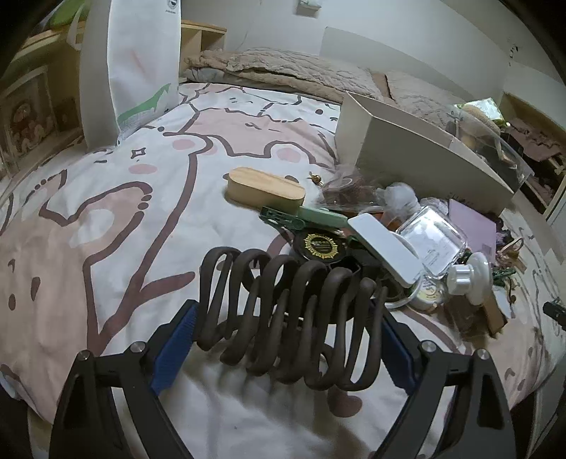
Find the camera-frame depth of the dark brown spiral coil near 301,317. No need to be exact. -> approx. 10 cm
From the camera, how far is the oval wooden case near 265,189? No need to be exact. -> approx. 22 cm
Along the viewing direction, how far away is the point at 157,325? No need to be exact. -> approx. 12 cm
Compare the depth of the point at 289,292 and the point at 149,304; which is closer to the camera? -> the point at 289,292
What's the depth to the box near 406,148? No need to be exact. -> approx. 21 cm
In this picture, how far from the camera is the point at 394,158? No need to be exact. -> approx. 23 cm
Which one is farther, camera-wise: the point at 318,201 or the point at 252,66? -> the point at 252,66
